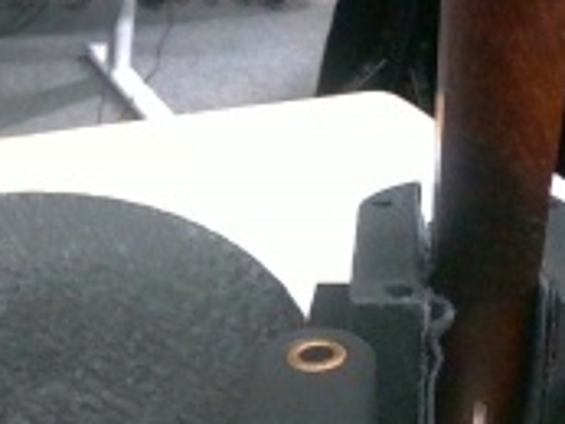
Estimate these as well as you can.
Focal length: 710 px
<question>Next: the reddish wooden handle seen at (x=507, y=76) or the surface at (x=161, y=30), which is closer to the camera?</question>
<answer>The reddish wooden handle seen at (x=507, y=76)</answer>
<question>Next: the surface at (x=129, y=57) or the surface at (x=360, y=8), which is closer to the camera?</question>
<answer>The surface at (x=360, y=8)</answer>
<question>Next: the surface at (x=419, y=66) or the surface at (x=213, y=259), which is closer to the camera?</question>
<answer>The surface at (x=213, y=259)</answer>
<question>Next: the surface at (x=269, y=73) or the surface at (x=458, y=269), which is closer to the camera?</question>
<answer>The surface at (x=458, y=269)</answer>
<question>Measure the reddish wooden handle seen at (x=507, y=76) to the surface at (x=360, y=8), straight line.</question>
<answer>~5.1 feet</answer>
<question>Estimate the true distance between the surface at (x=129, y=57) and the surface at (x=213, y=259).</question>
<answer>~5.2 feet</answer>
